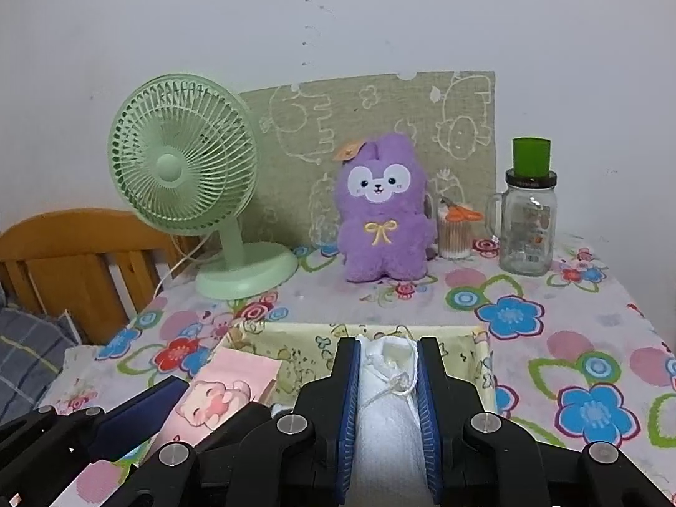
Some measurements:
If you ran np.fliplr on the photo, which side would the green fan located at column 183, row 153 appear on, right or left?
[A] left
[B] right
[B]
Which way do you tap the green fan located at column 183, row 153, right or left in this view, to open the gap between it and the purple plush toy located at column 383, row 237?
[A] right
[B] left
[B]
